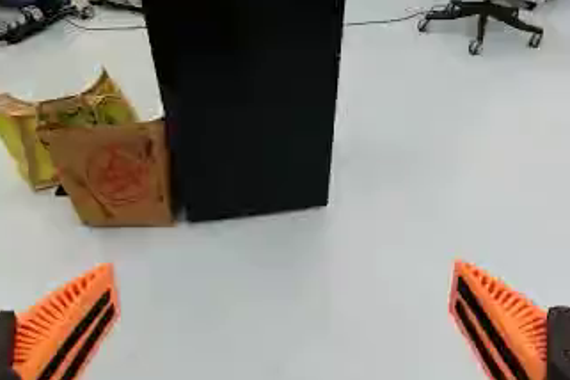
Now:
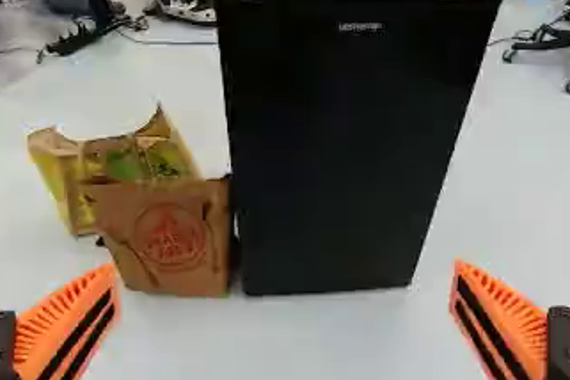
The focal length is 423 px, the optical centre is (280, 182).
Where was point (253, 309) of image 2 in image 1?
[196, 234]
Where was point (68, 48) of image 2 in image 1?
[16, 37]
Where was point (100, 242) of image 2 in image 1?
[59, 191]
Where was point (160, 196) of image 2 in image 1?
[108, 138]
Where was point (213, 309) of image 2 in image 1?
[163, 237]
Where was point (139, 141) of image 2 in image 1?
[88, 100]
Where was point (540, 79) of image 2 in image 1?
[450, 44]
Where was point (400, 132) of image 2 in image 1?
[294, 62]
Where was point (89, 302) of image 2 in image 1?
on the gripper
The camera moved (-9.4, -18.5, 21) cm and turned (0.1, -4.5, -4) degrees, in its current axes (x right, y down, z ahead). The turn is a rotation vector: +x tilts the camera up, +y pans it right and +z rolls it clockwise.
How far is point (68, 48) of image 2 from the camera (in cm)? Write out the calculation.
In image 1: (16, 37)
Lens distortion: small
With the camera's turn undone = (16, 37) rotated by (-0.1, 4.5, 4) degrees = (70, 28)
Shift in y = 28 - 48 = -20 px
Pixels from centre = 28 - 182 = -154 px
Depth = (focal length * move down - pixels from centre * move ahead) / shift = (423 * (-18.5) - (-154) * 21) / (-20) = (-7825.5 - (-3234)) / (-20) = -4591.5 / (-20) = 229.6 cm
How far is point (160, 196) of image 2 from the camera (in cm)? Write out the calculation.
In image 1: (108, 138)
Lens distortion: small
With the camera's turn undone = (108, 138) rotated by (-0.1, 4.5, 4) degrees = (149, 130)
Shift in y = 130 - 196 = -66 px
Pixels from centre = 130 - 182 = -52 px
Depth = (focal length * move down - pixels from centre * move ahead) / shift = (423 * (-18.5) - (-52) * 21) / (-66) = (-7825.5 - (-1092)) / (-66) = -6733.5 / (-66) = 102.0 cm
